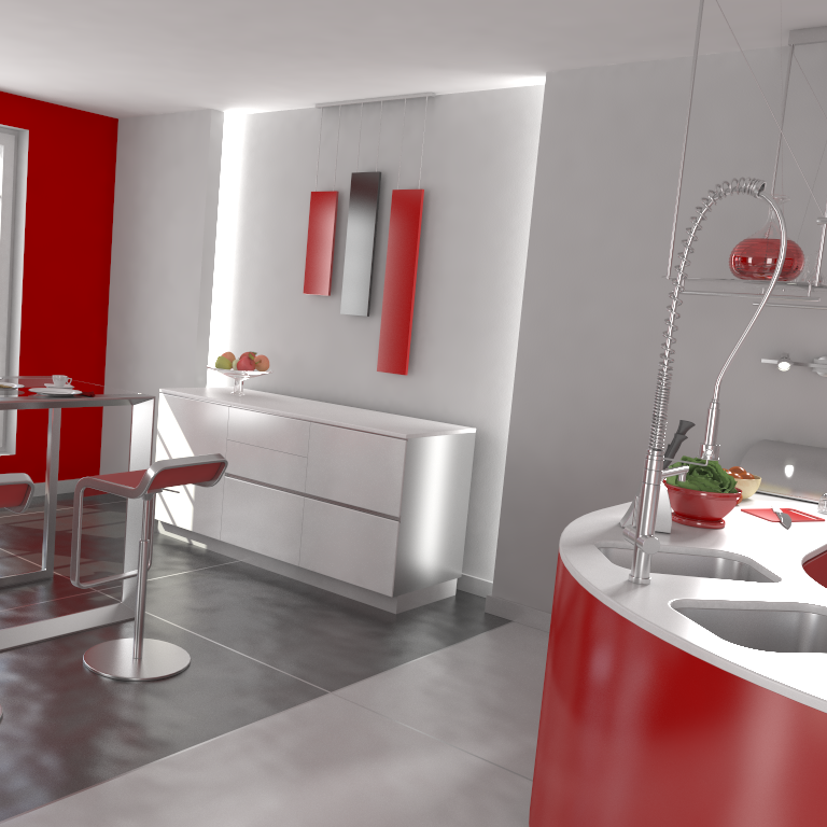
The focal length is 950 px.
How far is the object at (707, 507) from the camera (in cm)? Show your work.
Opposite edges: (667, 491), (741, 497)
Actual size: about 22.8 cm
Size in the image = sqrt((741 - 667)^2 + (497 - 491)^2) = 74 px
Distance = focal length * actual size / size in the image = 950 * 22.8 / 74 = 292.7 cm
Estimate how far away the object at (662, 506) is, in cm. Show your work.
Opposite edges: (619, 522), (672, 522)
Actual size: about 15.5 cm
Size in the image = 672 - 619 = 53 px
Distance = focal length * actual size / size in the image = 950 * 15.5 / 53 = 277.8 cm
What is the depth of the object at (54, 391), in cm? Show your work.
Opposite edges: (28, 390), (82, 392)
Actual size: about 22.3 cm
Size in the image = sqrt((82 - 28)^2 + (392 - 390)^2) = 54 px
Distance = focal length * actual size / size in the image = 950 * 22.3 / 54 = 392.3 cm
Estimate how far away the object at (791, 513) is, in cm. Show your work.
Opposite edges: (742, 508), (824, 521)
Actual size: about 27.9 cm
Size in the image = sqrt((824 - 742)^2 + (521 - 508)^2) = 83 px
Distance = focal length * actual size / size in the image = 950 * 27.9 / 83 = 319.3 cm
